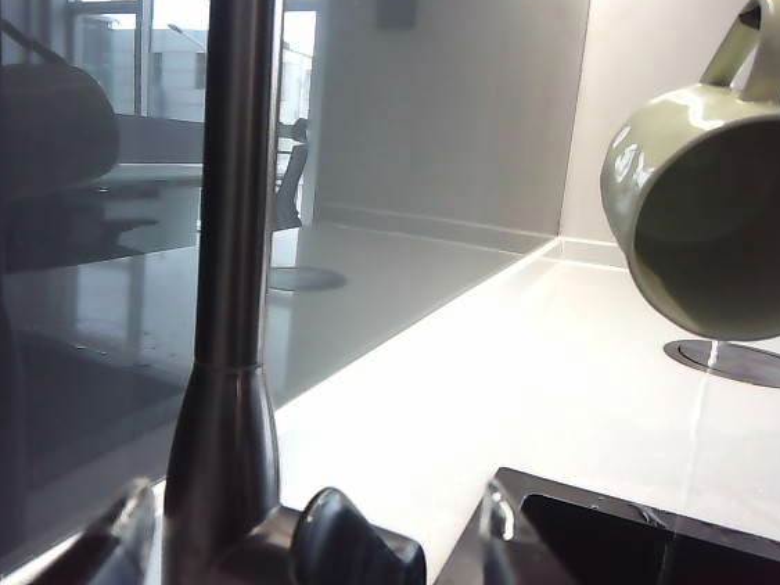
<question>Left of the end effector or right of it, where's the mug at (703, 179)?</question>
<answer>Going by the photo, right.</answer>
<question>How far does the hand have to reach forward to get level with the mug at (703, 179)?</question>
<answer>0.219 m more.</answer>
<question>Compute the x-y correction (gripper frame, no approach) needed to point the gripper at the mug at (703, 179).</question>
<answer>It's 0.163 m to the right and 0.036 m down in the gripper's frame.</answer>
